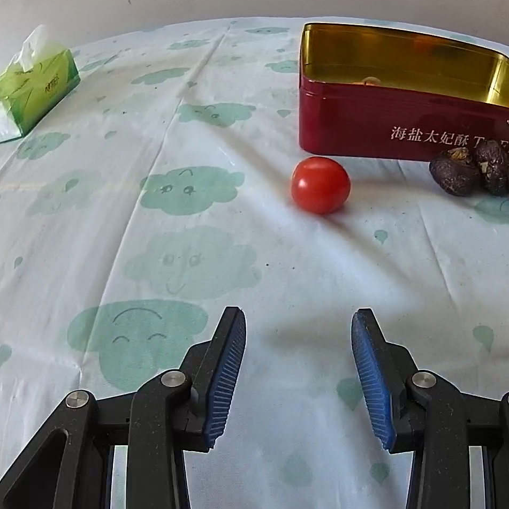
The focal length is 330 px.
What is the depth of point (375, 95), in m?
0.18
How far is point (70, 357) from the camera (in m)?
0.12
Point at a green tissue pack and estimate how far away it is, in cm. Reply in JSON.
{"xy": [40, 74], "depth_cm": 26.4}
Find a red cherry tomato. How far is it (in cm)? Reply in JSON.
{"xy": [320, 181], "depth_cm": 16.3}
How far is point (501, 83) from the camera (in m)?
0.30
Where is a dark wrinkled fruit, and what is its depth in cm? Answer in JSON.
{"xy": [495, 166], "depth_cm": 17.4}
